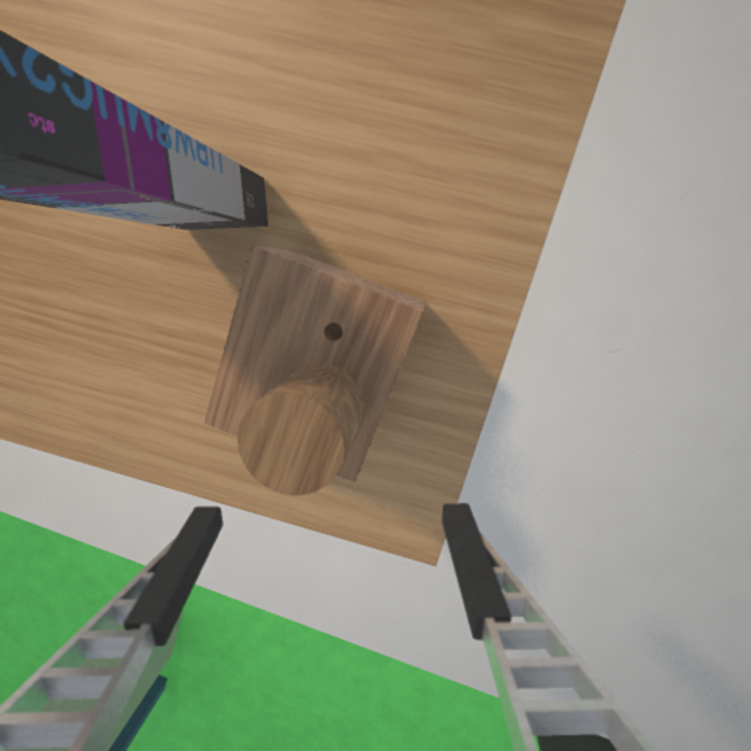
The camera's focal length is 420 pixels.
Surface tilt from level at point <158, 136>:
90 deg
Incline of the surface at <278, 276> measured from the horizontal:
0 deg
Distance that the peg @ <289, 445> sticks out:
2 in
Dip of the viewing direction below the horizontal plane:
74 deg
